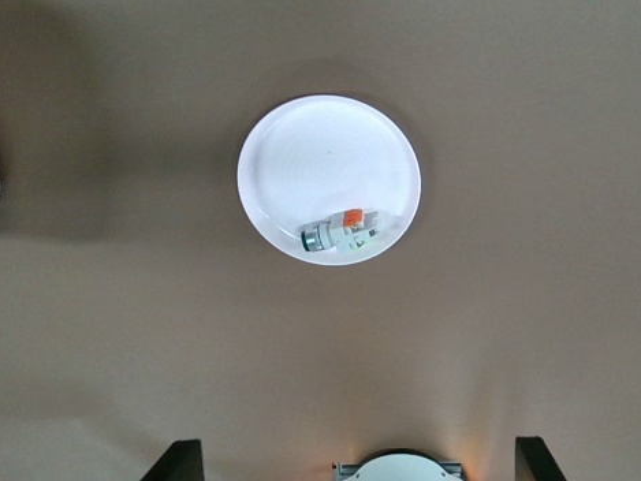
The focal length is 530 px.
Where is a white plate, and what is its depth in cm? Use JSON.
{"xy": [325, 155], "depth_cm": 53.0}
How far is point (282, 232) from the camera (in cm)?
56.7
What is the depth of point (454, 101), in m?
0.509
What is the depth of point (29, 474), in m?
0.788
